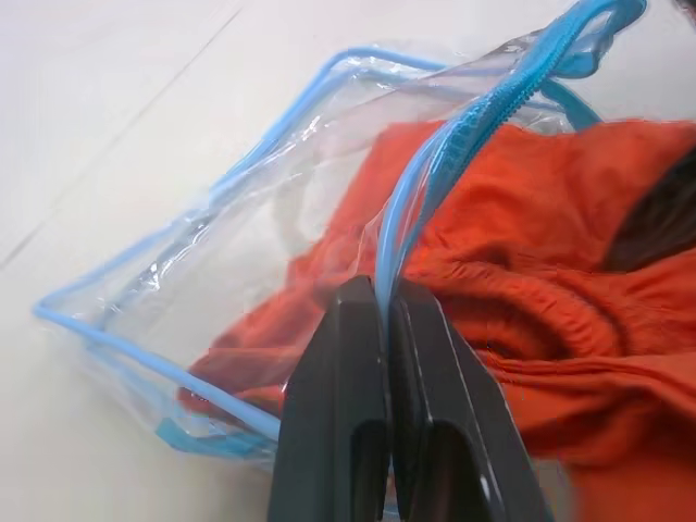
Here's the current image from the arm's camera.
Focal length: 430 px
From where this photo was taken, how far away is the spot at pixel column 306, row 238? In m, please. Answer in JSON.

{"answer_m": 0.222}

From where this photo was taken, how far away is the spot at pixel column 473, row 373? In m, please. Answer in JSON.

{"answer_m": 0.066}

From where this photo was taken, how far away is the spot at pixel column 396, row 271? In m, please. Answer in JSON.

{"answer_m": 0.087}

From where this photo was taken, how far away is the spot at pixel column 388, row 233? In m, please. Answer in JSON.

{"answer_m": 0.089}

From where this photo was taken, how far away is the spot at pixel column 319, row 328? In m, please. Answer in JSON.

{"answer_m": 0.074}

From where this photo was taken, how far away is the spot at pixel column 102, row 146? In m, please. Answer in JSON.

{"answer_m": 0.309}

